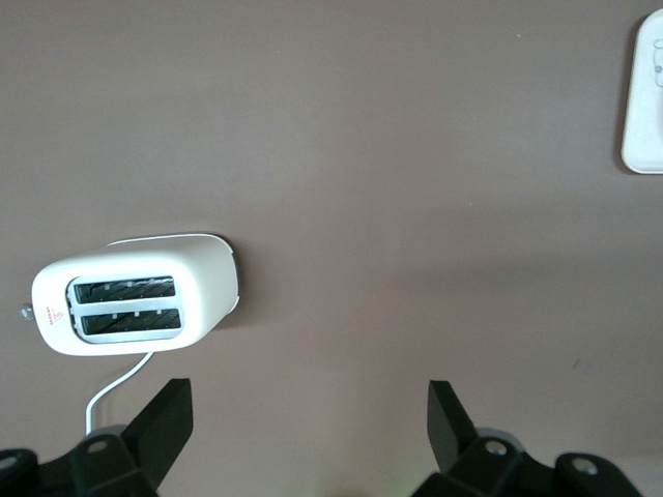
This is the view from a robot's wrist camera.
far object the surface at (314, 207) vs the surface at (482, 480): The surface at (314, 207)
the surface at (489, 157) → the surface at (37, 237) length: 72.5 centimetres
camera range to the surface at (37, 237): 64.7 centimetres
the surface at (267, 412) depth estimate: 68.4 centimetres
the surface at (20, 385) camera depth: 69.5 centimetres
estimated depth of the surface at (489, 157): 59.5 centimetres
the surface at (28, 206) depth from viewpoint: 63.8 centimetres
